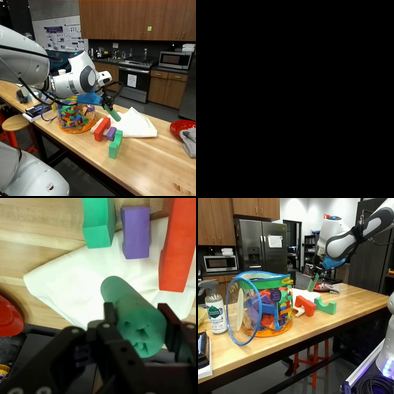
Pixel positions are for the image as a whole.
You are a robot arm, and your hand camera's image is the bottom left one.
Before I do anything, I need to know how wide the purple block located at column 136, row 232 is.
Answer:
approximately 3.9 cm
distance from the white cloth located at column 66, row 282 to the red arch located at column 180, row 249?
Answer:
approximately 24.3 cm
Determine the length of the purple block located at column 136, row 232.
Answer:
approximately 7.7 cm
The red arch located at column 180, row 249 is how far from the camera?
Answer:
approximately 26.7 cm
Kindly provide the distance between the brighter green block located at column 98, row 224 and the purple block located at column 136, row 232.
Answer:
approximately 6.1 cm
